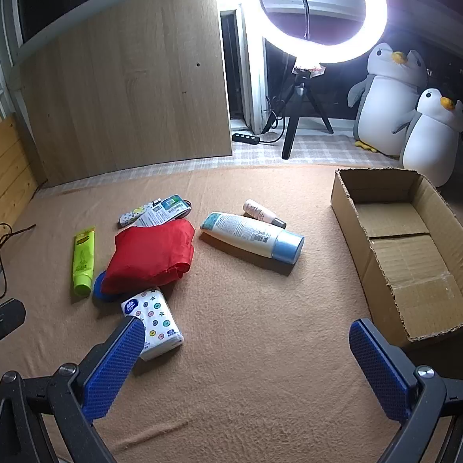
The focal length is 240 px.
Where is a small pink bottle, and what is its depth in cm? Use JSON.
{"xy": [264, 212], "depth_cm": 34.8}
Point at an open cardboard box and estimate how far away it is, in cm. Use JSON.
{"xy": [413, 267], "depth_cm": 28.2}
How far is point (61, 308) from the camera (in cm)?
28.6
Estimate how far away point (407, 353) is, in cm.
21.4
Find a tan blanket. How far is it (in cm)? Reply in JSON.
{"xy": [264, 369], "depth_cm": 22.9}
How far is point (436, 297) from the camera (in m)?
0.24
